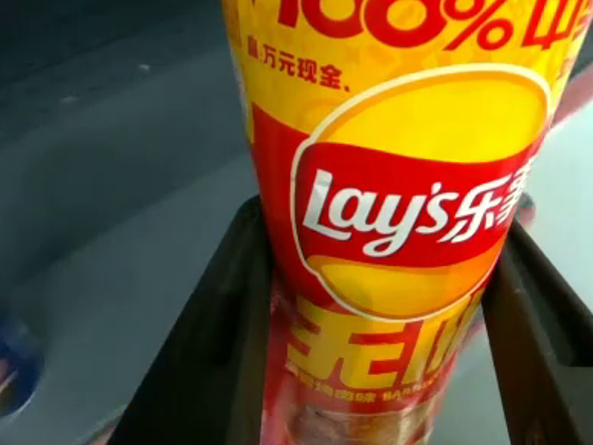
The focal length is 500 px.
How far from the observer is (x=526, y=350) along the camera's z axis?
8.2 centimetres

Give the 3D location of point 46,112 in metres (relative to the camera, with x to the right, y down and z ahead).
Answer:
(-0.240, -0.106, 0.510)

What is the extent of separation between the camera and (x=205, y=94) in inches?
21.77

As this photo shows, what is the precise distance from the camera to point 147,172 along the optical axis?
48.4cm

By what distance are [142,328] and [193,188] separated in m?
0.141

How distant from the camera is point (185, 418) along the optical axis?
6.9 cm

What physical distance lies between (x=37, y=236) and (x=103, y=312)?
102 mm

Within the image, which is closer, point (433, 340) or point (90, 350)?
point (433, 340)

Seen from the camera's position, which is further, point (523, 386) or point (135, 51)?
point (135, 51)

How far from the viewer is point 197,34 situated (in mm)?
566

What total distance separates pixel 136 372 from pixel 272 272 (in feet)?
0.959

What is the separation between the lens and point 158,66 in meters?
0.560

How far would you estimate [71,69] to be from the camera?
1.648ft

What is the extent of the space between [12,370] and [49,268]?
0.109 metres

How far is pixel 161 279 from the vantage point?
0.408m

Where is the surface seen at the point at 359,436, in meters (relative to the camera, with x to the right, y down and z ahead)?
(0.015, 0.050, 0.115)

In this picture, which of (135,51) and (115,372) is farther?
(135,51)
